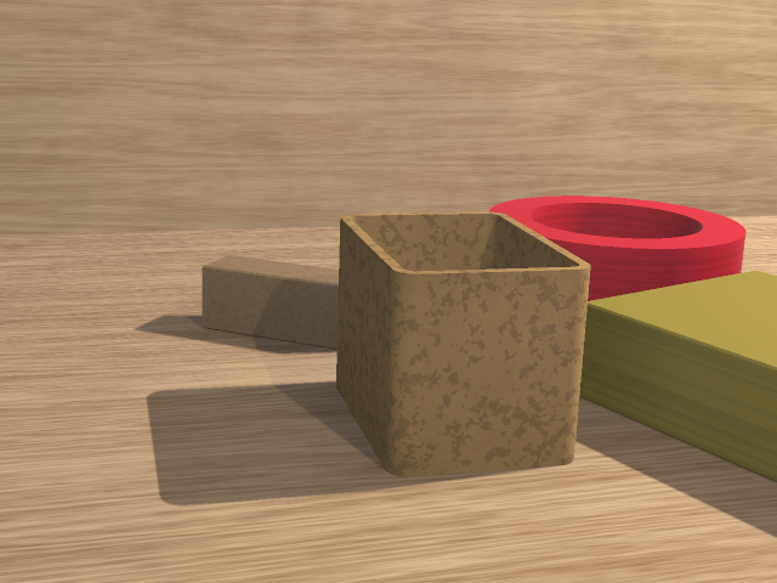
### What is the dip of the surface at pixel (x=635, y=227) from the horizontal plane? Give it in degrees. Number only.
90

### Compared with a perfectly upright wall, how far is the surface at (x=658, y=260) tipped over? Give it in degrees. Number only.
0

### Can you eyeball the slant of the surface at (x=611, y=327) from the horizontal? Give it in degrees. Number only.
90

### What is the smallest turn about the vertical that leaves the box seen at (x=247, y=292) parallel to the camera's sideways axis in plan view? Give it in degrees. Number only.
22

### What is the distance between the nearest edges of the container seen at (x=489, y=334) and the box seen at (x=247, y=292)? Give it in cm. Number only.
3

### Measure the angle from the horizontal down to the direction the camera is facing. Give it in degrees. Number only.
15

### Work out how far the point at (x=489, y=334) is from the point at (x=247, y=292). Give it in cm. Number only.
16

